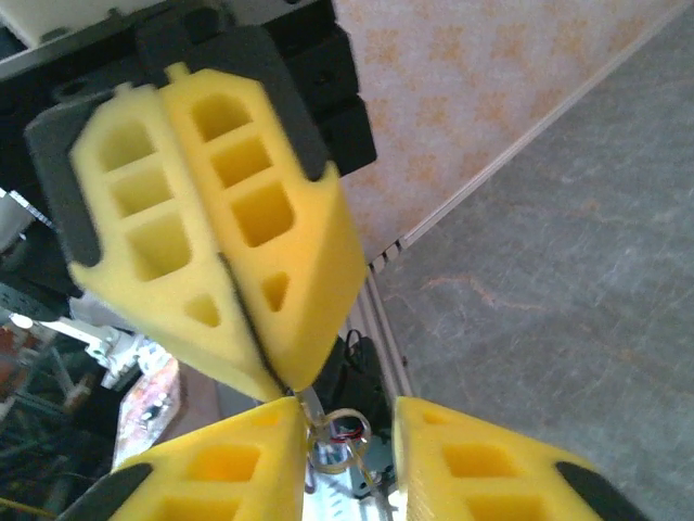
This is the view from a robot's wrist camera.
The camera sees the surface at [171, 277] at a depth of 7.3 cm.
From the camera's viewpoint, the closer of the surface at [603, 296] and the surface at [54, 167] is the surface at [54, 167].
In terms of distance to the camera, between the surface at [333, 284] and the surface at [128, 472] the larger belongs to the surface at [333, 284].
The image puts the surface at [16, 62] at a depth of 9.4 cm.
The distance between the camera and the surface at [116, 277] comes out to 7.3 cm.
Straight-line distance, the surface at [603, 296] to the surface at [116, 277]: 41.7 cm.
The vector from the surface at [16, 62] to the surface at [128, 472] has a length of 9.2 cm.
